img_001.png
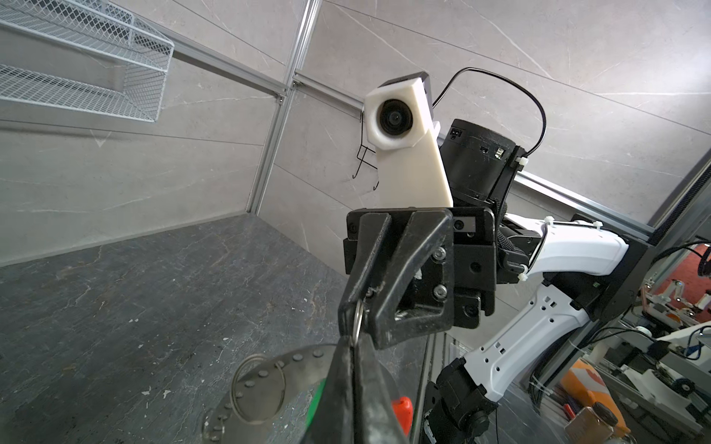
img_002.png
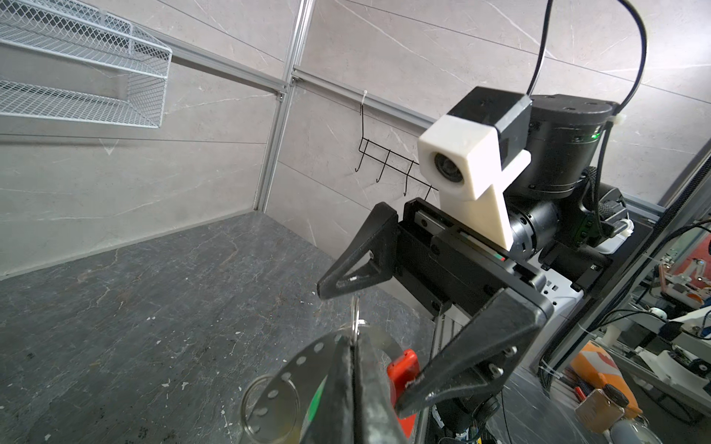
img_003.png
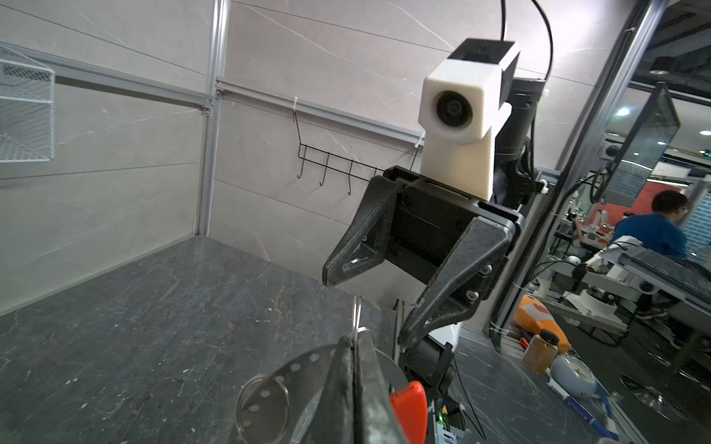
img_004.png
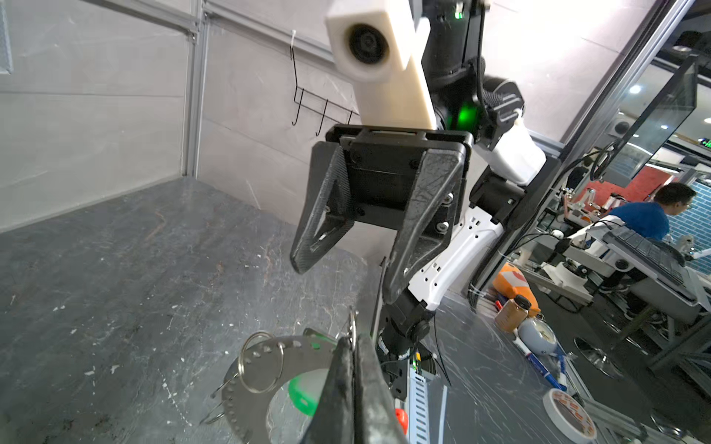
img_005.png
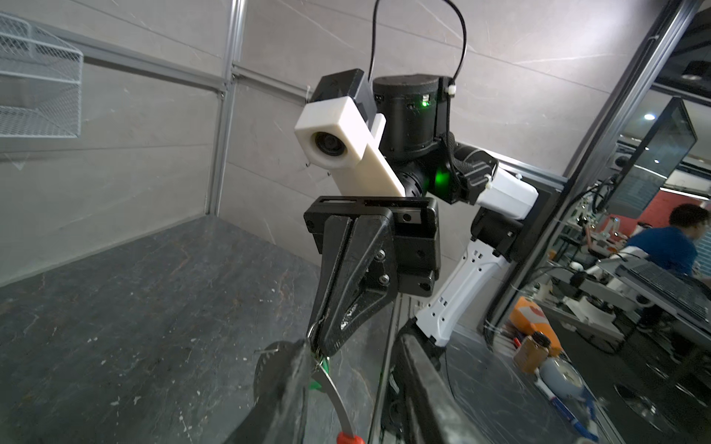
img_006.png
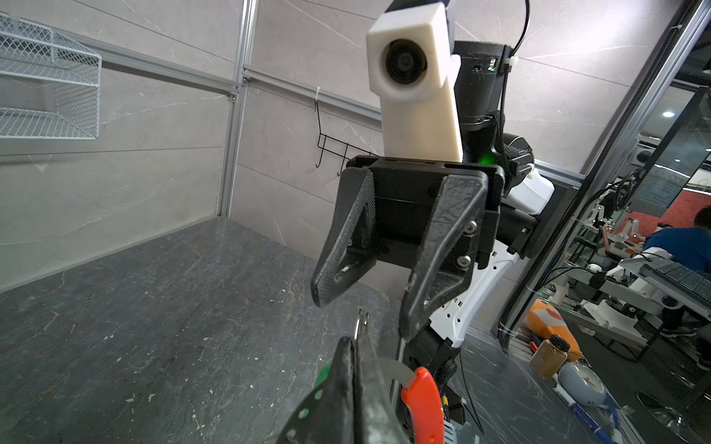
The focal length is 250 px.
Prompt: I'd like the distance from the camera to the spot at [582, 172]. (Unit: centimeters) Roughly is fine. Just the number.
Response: 61

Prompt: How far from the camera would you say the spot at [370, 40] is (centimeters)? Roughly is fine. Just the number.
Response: 12

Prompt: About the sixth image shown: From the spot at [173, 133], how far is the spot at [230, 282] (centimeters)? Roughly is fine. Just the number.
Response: 41

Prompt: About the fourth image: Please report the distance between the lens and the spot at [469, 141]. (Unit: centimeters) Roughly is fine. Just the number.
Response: 15

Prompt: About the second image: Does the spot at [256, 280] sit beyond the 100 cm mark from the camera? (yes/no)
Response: no

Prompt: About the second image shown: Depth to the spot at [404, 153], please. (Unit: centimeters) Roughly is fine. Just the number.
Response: 73

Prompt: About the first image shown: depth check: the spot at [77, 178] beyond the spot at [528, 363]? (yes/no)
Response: yes

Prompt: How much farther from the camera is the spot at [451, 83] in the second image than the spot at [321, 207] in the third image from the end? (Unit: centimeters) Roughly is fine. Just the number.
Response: 51

